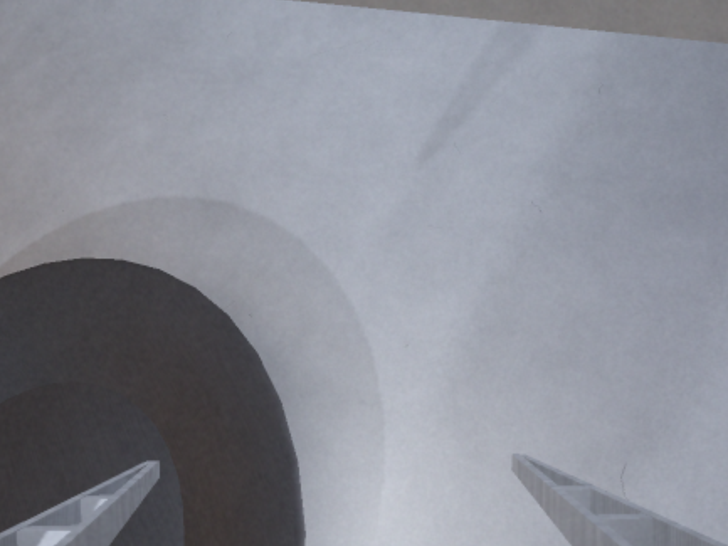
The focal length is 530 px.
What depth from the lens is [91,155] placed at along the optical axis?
0.299m

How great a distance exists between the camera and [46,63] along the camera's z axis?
0.355 metres

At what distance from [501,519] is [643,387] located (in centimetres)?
6.3

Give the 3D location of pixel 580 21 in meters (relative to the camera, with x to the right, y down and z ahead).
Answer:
(0.187, -0.217, 0.483)

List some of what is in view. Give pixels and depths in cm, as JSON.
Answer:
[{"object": "plate", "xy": [51, 430], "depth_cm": 21.6}]

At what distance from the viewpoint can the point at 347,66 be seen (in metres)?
0.280

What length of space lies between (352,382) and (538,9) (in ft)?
1.411

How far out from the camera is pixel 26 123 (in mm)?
329

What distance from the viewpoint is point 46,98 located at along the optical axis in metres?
0.336

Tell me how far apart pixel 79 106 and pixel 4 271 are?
11.3cm

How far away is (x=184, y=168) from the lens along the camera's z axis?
0.903ft

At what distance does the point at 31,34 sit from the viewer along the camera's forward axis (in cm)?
37.7

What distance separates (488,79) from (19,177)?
0.875 ft

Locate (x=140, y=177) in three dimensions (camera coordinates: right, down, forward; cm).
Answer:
(-11.9, -5.1, 28.1)

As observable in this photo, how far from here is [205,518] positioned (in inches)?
7.09
